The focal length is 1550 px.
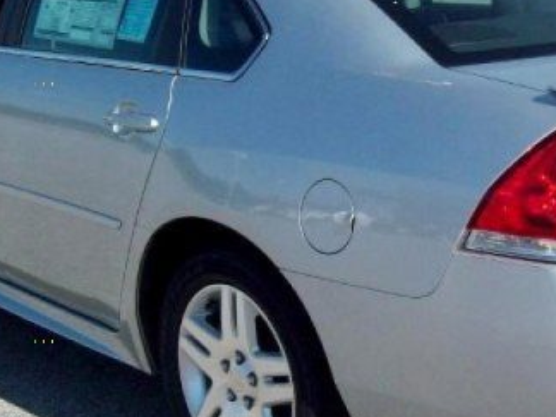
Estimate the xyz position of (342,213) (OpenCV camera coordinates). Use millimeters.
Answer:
(155, 12, 3726)

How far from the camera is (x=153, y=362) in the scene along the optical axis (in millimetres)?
4619

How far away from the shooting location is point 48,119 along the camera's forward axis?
4.76m

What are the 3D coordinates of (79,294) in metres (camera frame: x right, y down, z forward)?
(-0.60, 0.26, 4.78)

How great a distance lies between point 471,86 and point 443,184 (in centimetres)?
29

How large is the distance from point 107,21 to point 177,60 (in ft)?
1.47

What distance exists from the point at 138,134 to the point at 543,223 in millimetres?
1422

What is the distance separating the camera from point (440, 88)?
3711mm

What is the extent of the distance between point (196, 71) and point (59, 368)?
160 cm

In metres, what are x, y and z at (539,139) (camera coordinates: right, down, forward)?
(0.58, -0.15, 3.44)

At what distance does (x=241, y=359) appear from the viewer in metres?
4.17

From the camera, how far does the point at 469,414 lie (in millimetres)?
3560

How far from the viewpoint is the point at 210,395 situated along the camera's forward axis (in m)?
4.29

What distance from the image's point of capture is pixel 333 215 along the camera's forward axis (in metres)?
3.75

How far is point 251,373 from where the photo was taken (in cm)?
413

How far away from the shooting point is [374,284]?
11.9ft
